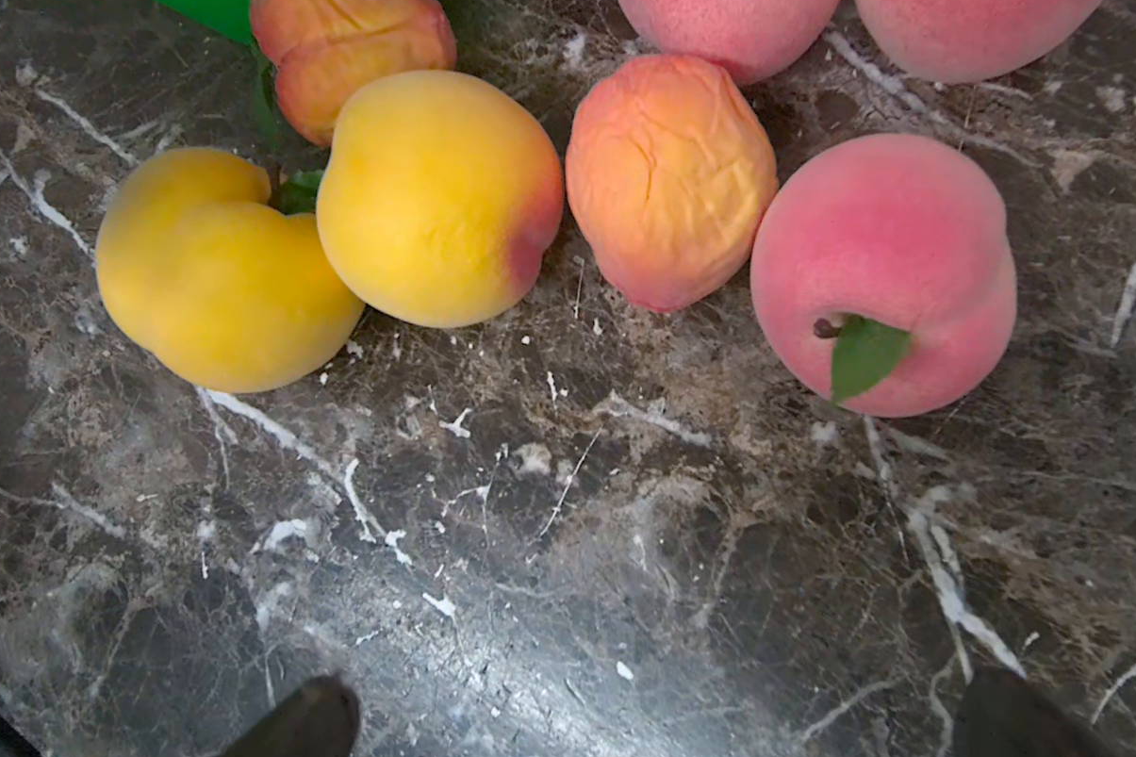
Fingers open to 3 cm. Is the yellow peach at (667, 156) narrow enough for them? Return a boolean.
False
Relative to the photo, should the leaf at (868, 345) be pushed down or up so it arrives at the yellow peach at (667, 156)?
Up.
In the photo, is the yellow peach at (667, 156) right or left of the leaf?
Left.
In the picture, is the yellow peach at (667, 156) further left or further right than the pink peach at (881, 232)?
Left.
